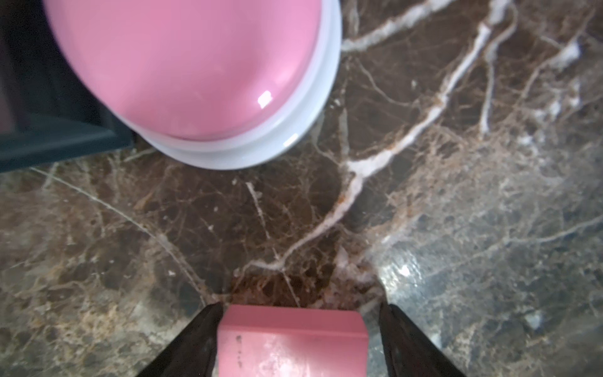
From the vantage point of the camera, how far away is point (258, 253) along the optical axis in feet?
0.313

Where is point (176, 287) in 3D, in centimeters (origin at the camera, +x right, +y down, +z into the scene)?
(-5.7, 4.0, 9.8)

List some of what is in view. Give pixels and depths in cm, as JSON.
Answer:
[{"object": "pink dome button", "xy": [182, 65], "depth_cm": 5.4}, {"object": "pink block", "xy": [290, 343], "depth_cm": 8.3}]

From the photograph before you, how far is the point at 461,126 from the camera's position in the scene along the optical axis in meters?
0.088

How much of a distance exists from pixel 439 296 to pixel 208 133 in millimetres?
114

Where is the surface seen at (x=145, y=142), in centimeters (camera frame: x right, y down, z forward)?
(-6.6, -2.1, 9.0)

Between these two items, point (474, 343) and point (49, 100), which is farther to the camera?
point (474, 343)

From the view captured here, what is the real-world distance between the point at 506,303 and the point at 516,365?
3.1 cm

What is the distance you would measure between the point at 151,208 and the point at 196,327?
0.051 meters

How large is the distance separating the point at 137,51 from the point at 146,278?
0.088m

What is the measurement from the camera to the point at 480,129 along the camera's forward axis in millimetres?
88

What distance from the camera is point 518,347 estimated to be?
0.100 metres

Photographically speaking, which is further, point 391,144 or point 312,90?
point 391,144

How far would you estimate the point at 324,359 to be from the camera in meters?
0.084

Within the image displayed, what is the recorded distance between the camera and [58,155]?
0.287 ft

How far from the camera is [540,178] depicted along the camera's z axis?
90mm

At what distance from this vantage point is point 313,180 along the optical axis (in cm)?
9.1
